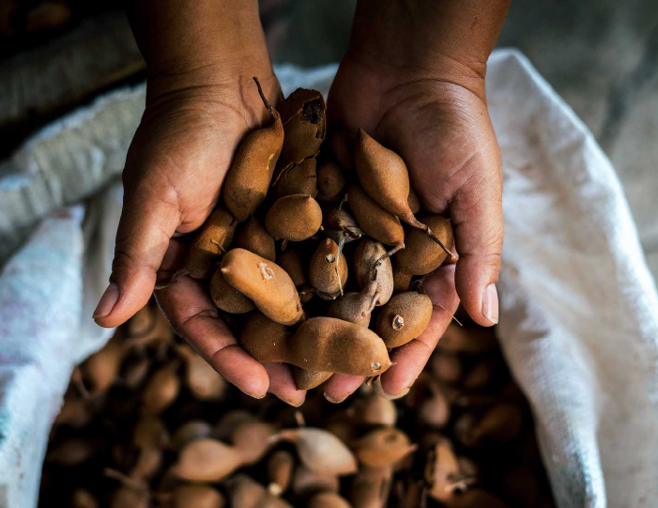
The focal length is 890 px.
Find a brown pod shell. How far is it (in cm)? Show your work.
Location: (319, 347)
Opposite edges: (240, 338), (387, 353)
Apparent size = sqrt((387 - 240)^2 + (353 - 338)^2) = 148 px
Physical size ≈ 7.0 cm
Distance = focal length * physical size / apparent size = 890 * 7.0 / 148 = 42.1 cm
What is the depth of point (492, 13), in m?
0.499
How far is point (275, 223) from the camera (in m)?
0.439
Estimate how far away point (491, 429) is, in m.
0.562
